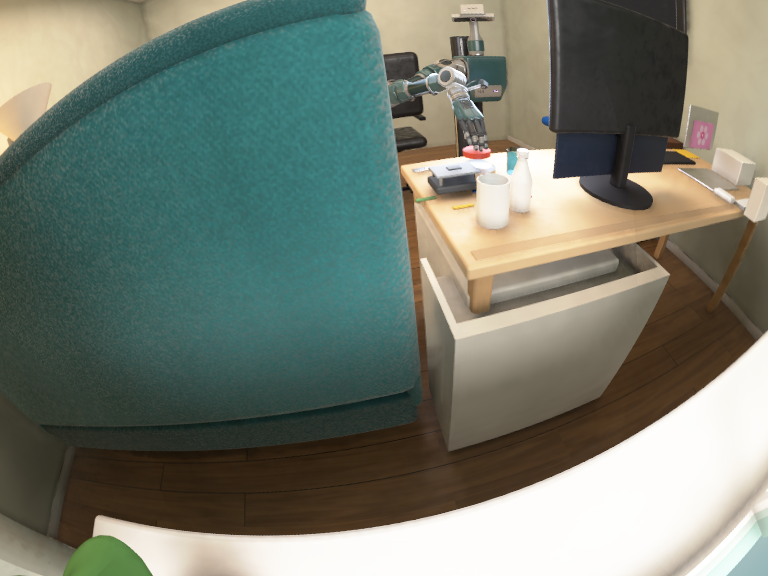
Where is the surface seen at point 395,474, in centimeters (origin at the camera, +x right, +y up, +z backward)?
(4.0, -65.1, -99.8)

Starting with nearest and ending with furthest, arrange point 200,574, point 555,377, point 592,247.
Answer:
point 200,574 → point 592,247 → point 555,377

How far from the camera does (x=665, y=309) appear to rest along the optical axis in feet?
4.26

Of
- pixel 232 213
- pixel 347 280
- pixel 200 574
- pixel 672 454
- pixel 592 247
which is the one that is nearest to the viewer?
pixel 200 574

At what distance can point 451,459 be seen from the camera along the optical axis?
101.0cm

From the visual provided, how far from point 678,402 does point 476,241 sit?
1249 millimetres

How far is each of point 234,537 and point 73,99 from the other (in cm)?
65.3

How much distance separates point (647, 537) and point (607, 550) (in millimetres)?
48

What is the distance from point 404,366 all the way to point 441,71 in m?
0.88

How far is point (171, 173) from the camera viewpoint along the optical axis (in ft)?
1.33

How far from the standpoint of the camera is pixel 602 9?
1.443ft

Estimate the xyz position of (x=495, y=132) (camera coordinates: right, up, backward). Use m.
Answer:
(1.410, 1.967, -3.589)

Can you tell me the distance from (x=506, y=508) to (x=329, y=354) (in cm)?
54.5

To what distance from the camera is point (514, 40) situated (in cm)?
267.1

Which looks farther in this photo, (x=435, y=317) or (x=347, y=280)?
(x=435, y=317)

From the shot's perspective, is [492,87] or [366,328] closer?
[366,328]

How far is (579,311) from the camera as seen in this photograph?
2.087 ft

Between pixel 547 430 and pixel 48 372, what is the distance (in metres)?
1.77

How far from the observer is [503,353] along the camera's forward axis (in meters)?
0.68

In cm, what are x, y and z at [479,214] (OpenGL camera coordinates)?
(22.0, 16.9, -70.8)

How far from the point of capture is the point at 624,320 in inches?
28.04

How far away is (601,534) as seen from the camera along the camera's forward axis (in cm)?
18.7
